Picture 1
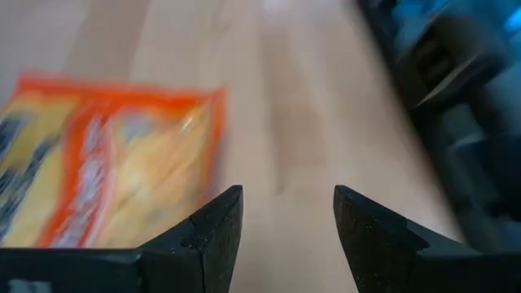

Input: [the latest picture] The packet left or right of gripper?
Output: Left.
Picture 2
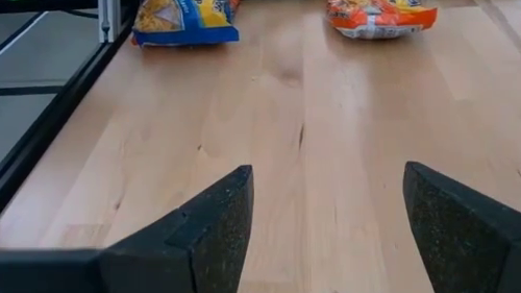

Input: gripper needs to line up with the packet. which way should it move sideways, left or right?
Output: Right.
